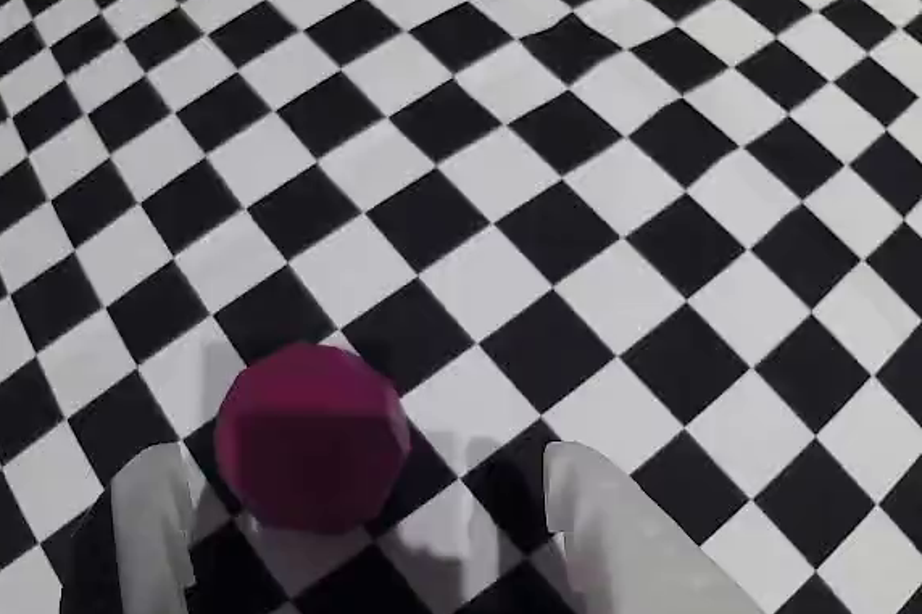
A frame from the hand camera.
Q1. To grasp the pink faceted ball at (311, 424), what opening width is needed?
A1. My estimate is 1.3 in.

